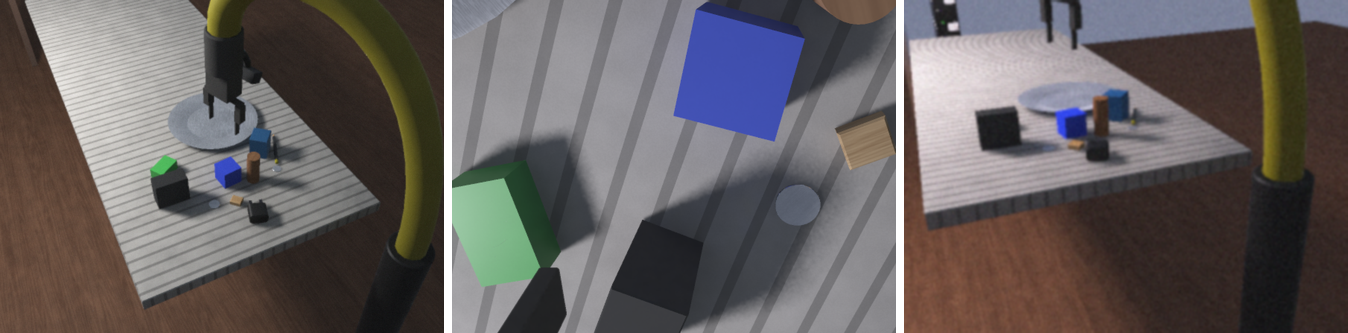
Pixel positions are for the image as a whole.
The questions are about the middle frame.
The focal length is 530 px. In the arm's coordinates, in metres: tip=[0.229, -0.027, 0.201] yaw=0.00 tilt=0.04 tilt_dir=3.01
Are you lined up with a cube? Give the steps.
Cube: at (738, 70)
Where the gripper would land: (752, 111)
Error right in the picture: about -0.005 m
Error up in the picture: about 0.017 m
Picture right, in the arm's axes = (cos(yaw), sin(yaw)) = (cos(0.00), sin(0.00)) = (1.000, 0.000)
Picture up, in the arm's axes = (-sin(yaw), cos(yaw)) = (0.000, 1.000)
Move = error right * picture right + error up * picture up = -0.005 * (1.000, 0.000) + 0.017 * (0.000, 1.000) = (-0.005, 0.017) m
New position = tip + move = (0.229, -0.027) + (-0.005, 0.017) = (0.224, -0.010) m
Distance to move = sqrt((-0.005)^2 + 0.017^2) = 0.018 m
Lined up (within 0.02 m)? 0.018 < 0.02, so yes
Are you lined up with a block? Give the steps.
Block: at (866, 140)
Where the gripper would land: (752, 111)
Error right in the picture: about 0.055 m
Error up in the picture: about -0.023 m
Picture right, in the arm's axes = (cos(yaw), sin(yaw)) = (cos(0.00), sin(0.00)) = (1.000, 0.000)
Picture up, in the arm's axes = (-sin(yaw), cos(yaw)) = (0.000, 1.000)
Move = error right * picture right + error up * picture up = 0.055 * (1.000, 0.000) + (-0.023) * (0.000, 1.000) = (0.055, -0.023) m
New position = tip + move = (0.229, -0.027) + (0.055, -0.023) = (0.284, -0.050) m
Distance to move = sqrt(0.055^2 + (-0.023)^2) = 0.060 m
Lined up (within 0.02 m)? 0.060 >= 0.02, so no
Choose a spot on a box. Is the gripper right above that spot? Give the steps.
Box: at (648, 296)
Where the gripper would land: (752, 111)
Error right in the picture: about -0.046 m
Error up in the picture: about -0.078 m
Picture right, in the arm's axes = (cos(yaw), sin(yaw)) = (cos(0.00), sin(0.00)) = (1.000, 0.000)
Picture up, in the arm's axes = (-sin(yaw), cos(yaw)) = (0.000, 1.000)
Move = error right * picture right + error up * picture up = -0.046 * (1.000, 0.000) + (-0.078) * (0.000, 1.000) = (-0.046, -0.078) m
New position = tip + move = (0.229, -0.027) + (-0.046, -0.078) = (0.183, -0.105) m
Distance to move = sqrt((-0.046)^2 + (-0.078)^2) = 0.091 m
Lined up (within 0.02 m)? 0.091 >= 0.02, so no
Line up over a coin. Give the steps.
Coin: at (798, 204)
Where the gripper would land: (752, 111)
Error right in the picture: about 0.023 m
Error up in the picture: about -0.061 m
Picture right, in the arm's axes = (cos(yaw), sin(yaw)) = (cos(0.00), sin(0.00)) = (1.000, 0.000)
Picture up, in the arm's axes = (-sin(yaw), cos(yaw)) = (0.000, 1.000)
Move = error right * picture right + error up * picture up = 0.023 * (1.000, 0.000) + (-0.061) * (0.000, 1.000) = (0.023, -0.061) m
New position = tip + move = (0.229, -0.027) + (0.023, -0.061) = (0.252, -0.088) m
Distance to move = sqrt(0.023^2 + (-0.061)^2) = 0.065 m
Lined up to begin with (within 0.02 m)? 0.065 >= 0.02, so no
